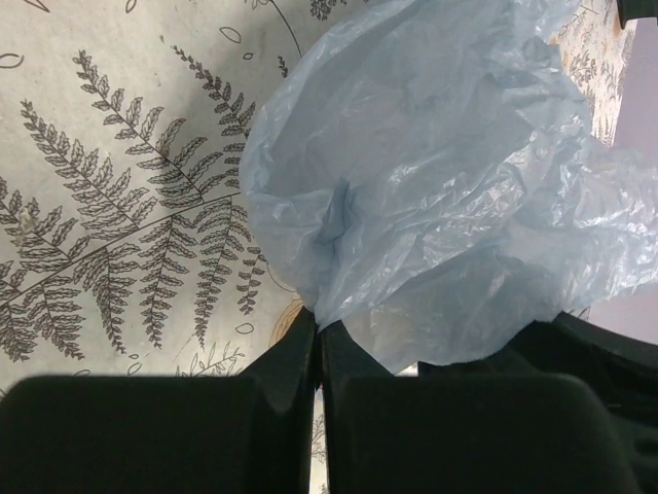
Compare the depth of the spot at 12,369 and the spot at 525,279; which is closer to the camera?
[a] the spot at 12,369 [b] the spot at 525,279
[a] the spot at 12,369
From the camera's point of view, is the bag at pixel 464,185 more than 6.7cm away?
[a] Yes [b] No
[a] Yes
How far is the spot at 384,245 from where the picture was taken?
[a] 8.3cm [b] 14.9cm
[b] 14.9cm
Taking depth into account, what's the distance between the bag at pixel 464,185 and the spot at 384,245?
[a] 9.2cm [b] 4.2cm
[b] 4.2cm
Which has the larger distance to the camera, the spot at 157,231 or the spot at 571,130?
[a] the spot at 157,231 [b] the spot at 571,130
[b] the spot at 571,130
